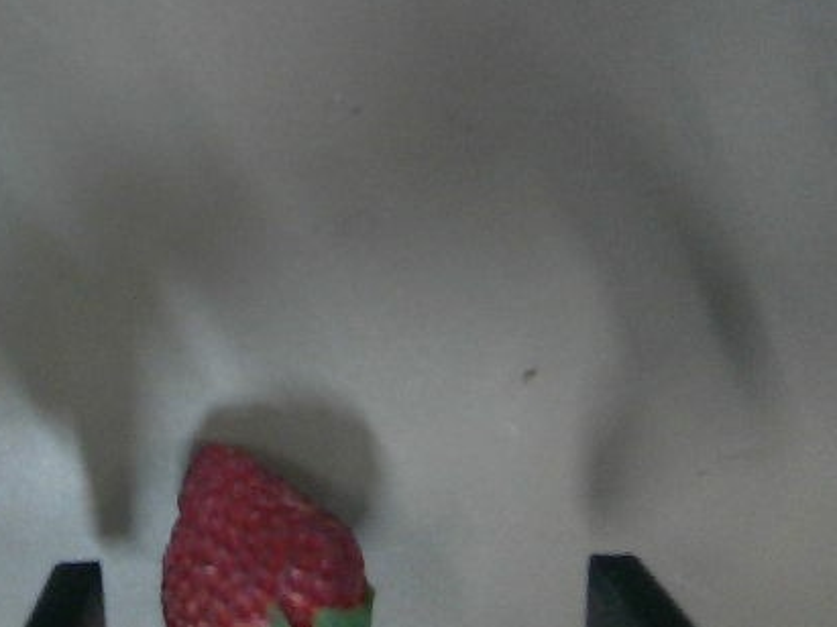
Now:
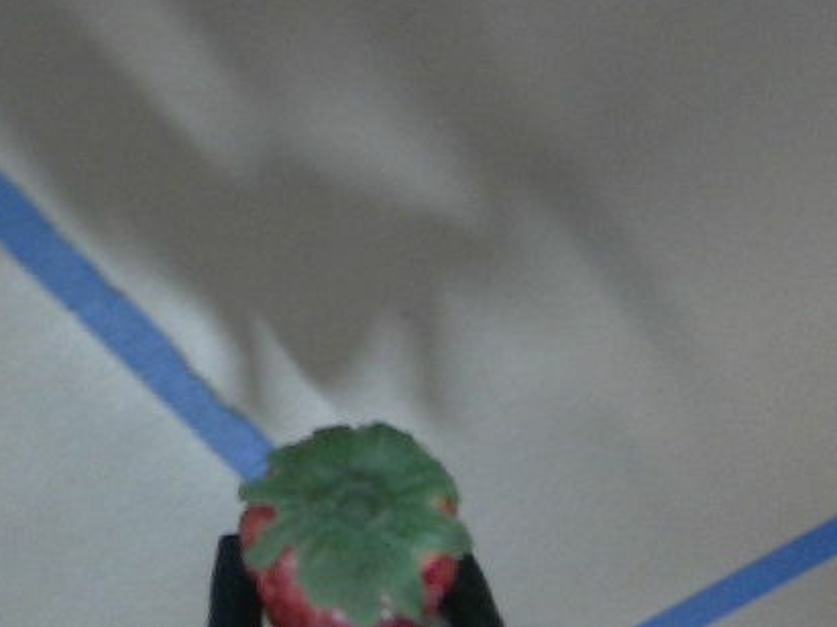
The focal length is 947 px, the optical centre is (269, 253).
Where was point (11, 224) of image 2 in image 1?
out of view
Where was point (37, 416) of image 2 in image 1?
out of view
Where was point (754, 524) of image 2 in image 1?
out of view
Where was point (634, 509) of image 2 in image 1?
out of view
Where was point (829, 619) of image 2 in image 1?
out of view
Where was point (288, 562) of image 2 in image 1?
out of view
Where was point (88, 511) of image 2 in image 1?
out of view
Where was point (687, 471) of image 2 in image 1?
out of view
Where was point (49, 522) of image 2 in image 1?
out of view
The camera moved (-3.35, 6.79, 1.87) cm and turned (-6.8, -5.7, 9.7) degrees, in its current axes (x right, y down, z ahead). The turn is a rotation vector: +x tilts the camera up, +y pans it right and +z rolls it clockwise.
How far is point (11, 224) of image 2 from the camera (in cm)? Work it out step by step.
Match in image 1: out of view, so can't triangulate
Depth: about 15.8 cm
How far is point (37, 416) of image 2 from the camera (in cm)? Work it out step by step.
Match in image 1: out of view, so can't triangulate
Depth: about 17.4 cm
